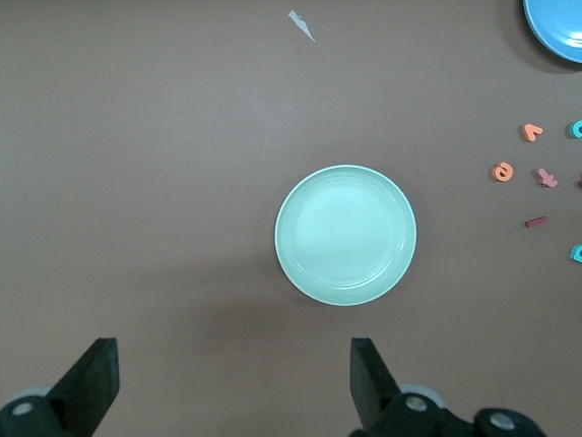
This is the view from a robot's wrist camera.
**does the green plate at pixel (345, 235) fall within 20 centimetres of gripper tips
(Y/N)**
N

